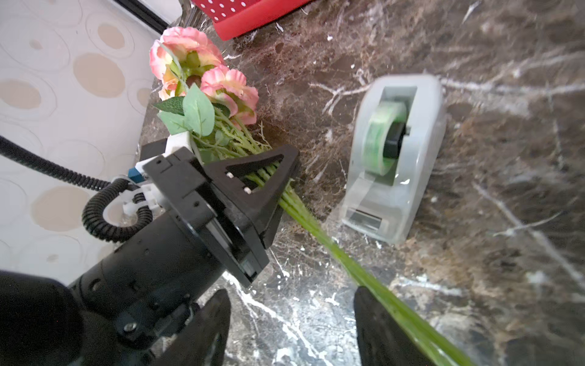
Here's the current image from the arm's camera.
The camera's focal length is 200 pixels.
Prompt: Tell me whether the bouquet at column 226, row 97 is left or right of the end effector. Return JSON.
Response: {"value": "left"}

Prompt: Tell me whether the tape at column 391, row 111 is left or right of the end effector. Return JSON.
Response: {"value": "right"}

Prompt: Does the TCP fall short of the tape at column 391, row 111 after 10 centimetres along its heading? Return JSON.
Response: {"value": false}

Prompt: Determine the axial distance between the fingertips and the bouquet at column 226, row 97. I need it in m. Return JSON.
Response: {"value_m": 0.180}

